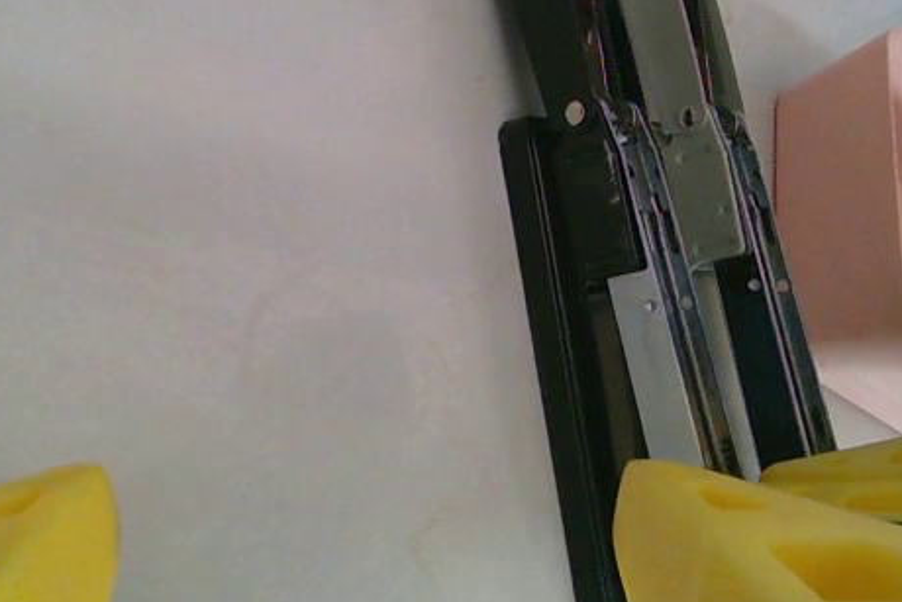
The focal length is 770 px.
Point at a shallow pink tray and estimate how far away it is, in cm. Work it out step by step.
Location: (863, 197)
Opposite edges: (876, 38), (876, 416)
Apparent size = 416 - 38 = 378 px
Actual size ≈ 12.9 cm
Distance from the camera = focal length · actual size / apparent size = 770 · 12.9 / 378 = 26.3 cm
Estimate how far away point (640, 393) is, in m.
0.18
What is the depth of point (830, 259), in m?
0.24
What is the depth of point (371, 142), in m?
0.18
